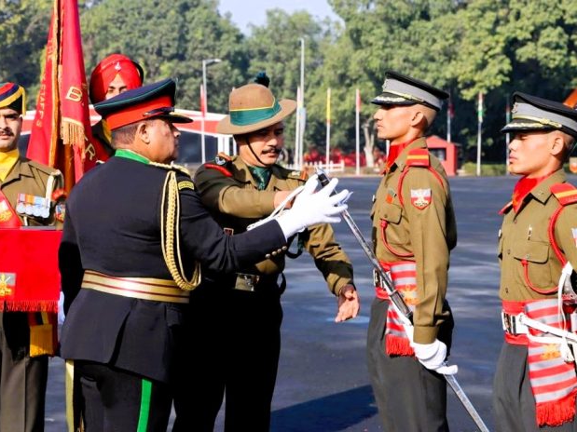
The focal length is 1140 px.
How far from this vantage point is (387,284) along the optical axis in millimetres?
5514

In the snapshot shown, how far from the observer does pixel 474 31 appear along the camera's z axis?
73.0 m

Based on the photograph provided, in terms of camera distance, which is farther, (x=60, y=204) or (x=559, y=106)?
(x=60, y=204)

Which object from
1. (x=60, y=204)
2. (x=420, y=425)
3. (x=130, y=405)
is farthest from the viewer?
(x=60, y=204)

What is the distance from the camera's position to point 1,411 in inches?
251

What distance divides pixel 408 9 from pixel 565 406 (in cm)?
7555

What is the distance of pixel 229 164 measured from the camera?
621cm

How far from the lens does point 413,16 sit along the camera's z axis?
3112 inches

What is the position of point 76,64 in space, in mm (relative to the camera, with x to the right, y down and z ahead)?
(-1332, -954, 7133)

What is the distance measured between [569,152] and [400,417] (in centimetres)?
152

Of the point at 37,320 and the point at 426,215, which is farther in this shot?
the point at 37,320

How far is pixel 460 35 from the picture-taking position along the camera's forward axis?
75.0 m

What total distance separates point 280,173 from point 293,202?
0.53 m

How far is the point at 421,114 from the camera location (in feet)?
19.0

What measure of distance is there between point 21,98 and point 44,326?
4.47 feet

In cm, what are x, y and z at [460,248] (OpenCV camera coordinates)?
(294, 55, 1941)

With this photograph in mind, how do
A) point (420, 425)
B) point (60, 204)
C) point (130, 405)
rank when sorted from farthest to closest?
point (60, 204), point (420, 425), point (130, 405)

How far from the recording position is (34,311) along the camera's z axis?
6284 mm

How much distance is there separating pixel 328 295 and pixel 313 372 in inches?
175

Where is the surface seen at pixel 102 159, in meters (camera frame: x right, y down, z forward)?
(-1.18, -0.36, 7.15)

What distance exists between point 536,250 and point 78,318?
2.05m

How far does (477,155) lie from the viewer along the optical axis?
2991 inches

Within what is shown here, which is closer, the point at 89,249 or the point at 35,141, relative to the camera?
the point at 89,249
